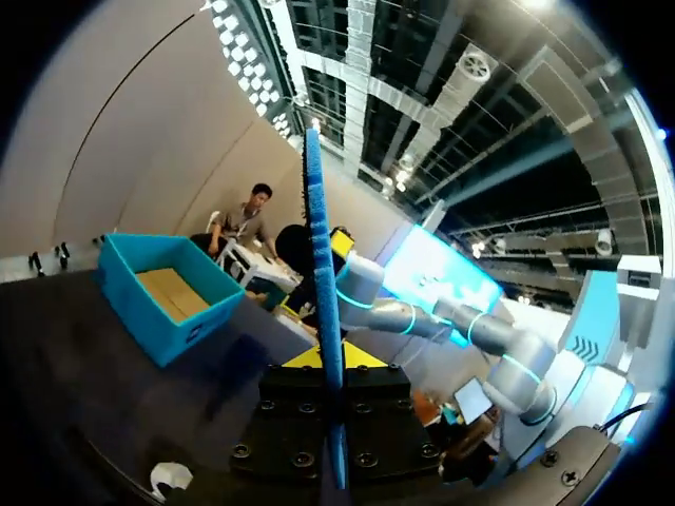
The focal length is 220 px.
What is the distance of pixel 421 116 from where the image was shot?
348.0cm

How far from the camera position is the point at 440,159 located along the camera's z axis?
16.220ft

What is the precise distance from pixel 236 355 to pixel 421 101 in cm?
453.2

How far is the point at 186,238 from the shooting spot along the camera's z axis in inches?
25.50

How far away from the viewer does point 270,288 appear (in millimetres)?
1923

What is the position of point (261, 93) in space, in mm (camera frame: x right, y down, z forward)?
(-1975, -4380, 4490)

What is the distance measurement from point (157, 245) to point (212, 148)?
1670mm

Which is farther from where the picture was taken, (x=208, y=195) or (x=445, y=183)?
(x=445, y=183)

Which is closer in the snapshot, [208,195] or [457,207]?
[208,195]

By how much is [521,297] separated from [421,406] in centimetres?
641.1

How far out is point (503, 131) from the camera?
2.834 meters

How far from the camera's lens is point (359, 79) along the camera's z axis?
11.211 feet

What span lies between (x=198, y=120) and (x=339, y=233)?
6.345ft

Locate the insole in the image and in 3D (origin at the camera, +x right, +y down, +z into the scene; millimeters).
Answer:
(322, 274), at (-5, 6, 79)

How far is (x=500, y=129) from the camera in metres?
2.855

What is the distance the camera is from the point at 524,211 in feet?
12.602

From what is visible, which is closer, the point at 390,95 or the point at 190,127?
the point at 190,127

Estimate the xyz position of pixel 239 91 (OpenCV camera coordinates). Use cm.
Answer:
(-85.7, -150.0, 144.9)
